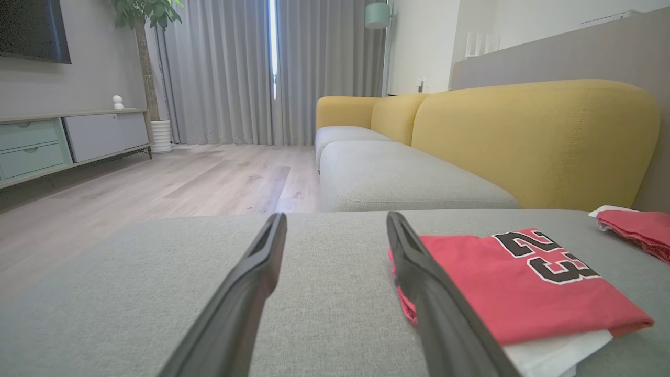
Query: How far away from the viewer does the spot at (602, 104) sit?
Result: The camera is 0.60 meters from the spot at (602, 104).
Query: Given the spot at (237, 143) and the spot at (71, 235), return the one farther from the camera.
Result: The spot at (237, 143).
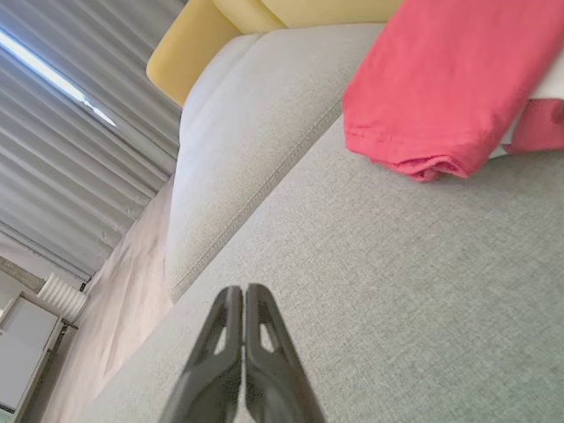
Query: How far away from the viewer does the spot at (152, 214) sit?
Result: The camera is 3.33 meters from the spot at (152, 214).
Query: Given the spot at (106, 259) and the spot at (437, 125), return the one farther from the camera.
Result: The spot at (106, 259).
